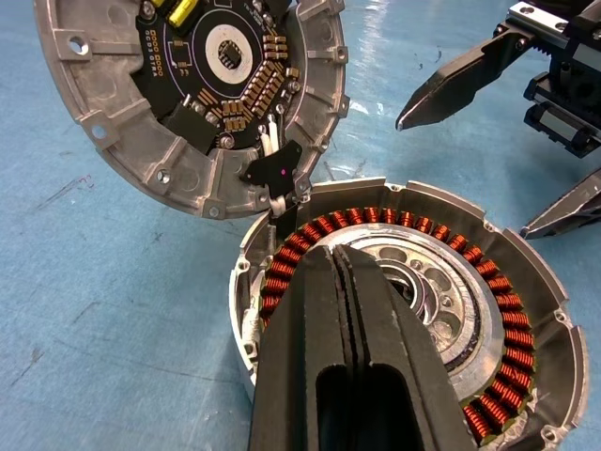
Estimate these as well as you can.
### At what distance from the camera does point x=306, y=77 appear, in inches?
4.7 inches

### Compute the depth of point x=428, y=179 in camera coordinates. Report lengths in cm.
19.0 centimetres

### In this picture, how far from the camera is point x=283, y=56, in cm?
11.5 centimetres

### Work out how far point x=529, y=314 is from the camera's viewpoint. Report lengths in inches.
4.5 inches

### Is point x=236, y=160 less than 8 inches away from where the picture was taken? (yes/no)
Yes

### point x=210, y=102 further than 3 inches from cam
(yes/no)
Yes

